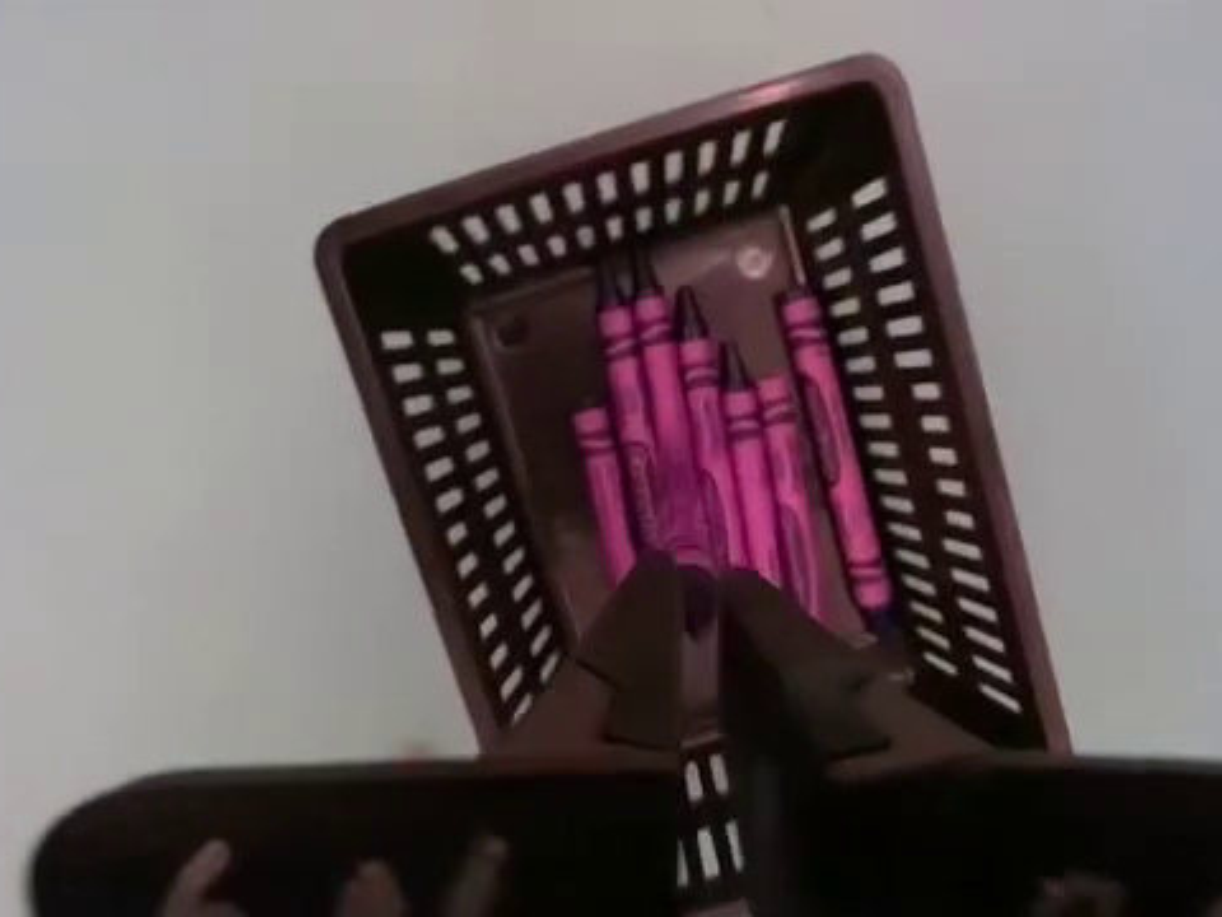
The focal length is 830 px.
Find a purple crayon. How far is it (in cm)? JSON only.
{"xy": [800, 309], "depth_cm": 18.8}
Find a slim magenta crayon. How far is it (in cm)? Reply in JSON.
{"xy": [591, 421], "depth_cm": 19.1}
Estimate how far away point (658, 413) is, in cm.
18.7
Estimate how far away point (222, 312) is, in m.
0.212
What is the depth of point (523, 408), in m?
0.204
